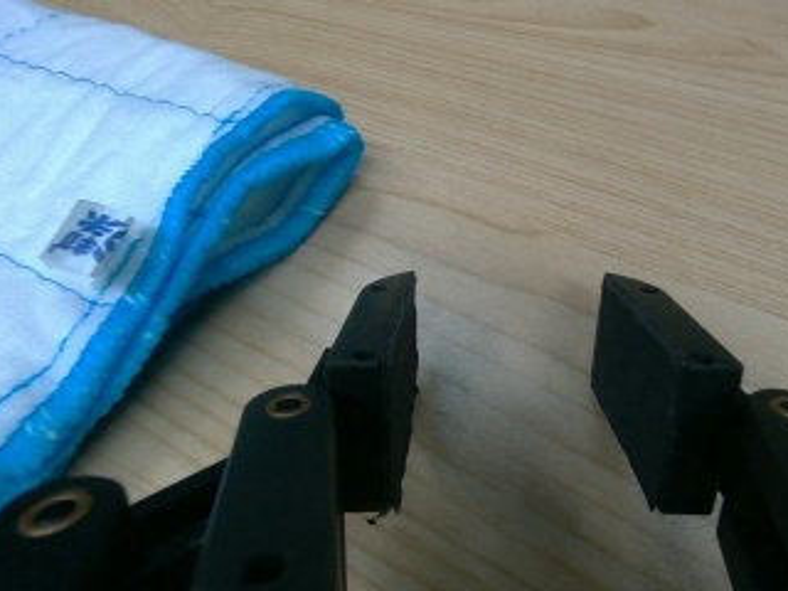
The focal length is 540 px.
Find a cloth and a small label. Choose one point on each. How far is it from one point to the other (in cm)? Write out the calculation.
Cloth: at (146, 166), depth ≈ 11.3 cm
Small label: at (87, 240), depth ≈ 10.4 cm
Offset in the image plane ≈ 1.8 cm
Depth offset = 11.3 - 10.4 = 0.9 cm
Total distance = √(offset in the image plane² + depth offset²) = √(1.8² + 0.9²) = 2.0 cm
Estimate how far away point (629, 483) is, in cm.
10.1
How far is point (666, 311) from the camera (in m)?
0.080
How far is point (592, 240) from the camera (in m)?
0.130
